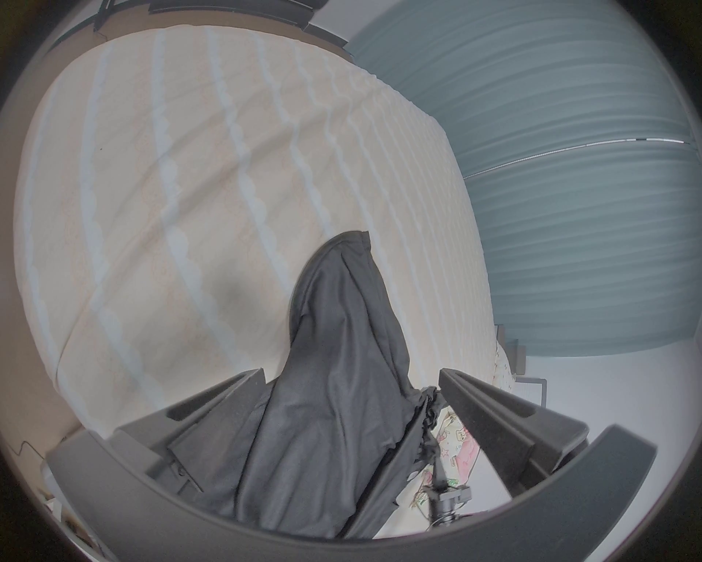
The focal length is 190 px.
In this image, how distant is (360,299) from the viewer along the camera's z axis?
0.230m

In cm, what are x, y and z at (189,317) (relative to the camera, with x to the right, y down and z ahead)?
(-12.6, 2.9, 12.1)

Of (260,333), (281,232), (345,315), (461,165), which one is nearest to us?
(260,333)

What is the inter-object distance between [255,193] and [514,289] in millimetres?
1790

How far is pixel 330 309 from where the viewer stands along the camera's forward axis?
20.3cm

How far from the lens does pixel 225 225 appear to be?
14.4 cm

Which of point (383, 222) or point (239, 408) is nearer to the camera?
point (239, 408)

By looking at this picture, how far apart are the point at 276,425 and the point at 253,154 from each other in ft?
0.884

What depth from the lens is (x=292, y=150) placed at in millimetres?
191

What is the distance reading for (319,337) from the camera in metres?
0.191

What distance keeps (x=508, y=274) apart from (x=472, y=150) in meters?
0.970

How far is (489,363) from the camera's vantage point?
936mm

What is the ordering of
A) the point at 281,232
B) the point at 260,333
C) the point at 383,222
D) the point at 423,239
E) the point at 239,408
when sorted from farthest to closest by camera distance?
the point at 423,239 → the point at 383,222 → the point at 281,232 → the point at 260,333 → the point at 239,408

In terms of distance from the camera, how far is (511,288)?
125.2 centimetres

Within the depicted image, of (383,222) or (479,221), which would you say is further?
(479,221)

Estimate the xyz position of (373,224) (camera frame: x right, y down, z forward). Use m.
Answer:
(0.036, -0.084, 0.279)

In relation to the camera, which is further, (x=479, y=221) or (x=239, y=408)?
(x=479, y=221)

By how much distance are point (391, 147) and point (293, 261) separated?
0.354 metres

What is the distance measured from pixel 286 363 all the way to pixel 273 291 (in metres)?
0.069

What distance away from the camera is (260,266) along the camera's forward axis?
164 millimetres

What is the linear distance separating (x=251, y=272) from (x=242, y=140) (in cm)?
13.8

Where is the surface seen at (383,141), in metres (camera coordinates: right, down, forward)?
(0.071, -0.290, 0.340)

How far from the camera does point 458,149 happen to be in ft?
3.460
